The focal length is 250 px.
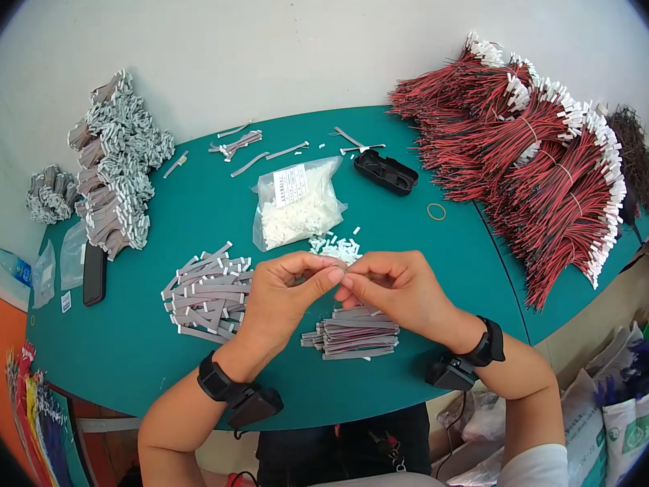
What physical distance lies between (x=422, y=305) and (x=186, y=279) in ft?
1.018

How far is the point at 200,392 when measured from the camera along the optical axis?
0.649 feet

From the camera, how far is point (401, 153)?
0.436 meters

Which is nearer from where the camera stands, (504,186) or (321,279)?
(321,279)

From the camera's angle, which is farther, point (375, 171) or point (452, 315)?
point (375, 171)

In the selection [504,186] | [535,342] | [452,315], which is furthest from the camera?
[504,186]

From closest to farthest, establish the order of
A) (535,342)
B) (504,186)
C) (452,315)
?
(452,315) → (535,342) → (504,186)

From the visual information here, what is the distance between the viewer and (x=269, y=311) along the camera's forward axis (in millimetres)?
217

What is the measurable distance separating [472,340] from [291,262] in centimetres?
20.2

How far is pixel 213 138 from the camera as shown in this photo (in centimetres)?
50.1

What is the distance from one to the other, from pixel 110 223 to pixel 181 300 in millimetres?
204

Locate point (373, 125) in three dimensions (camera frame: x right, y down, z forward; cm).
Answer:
(10.6, -25.3, 48.6)

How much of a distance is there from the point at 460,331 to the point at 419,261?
8.5 centimetres

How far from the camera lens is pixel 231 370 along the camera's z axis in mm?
206

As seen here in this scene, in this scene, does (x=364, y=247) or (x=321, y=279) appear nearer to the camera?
(x=321, y=279)

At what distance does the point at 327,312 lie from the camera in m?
0.316

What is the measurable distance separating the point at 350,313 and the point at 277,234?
0.147 meters

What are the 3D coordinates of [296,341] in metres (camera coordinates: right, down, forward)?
(-0.035, 0.124, 0.297)

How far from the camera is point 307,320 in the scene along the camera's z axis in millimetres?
308

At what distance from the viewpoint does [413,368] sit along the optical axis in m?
0.265

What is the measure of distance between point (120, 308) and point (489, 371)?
0.544 m

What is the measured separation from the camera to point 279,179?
35.9 cm

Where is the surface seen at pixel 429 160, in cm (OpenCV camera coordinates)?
(19.4, -15.3, 41.4)
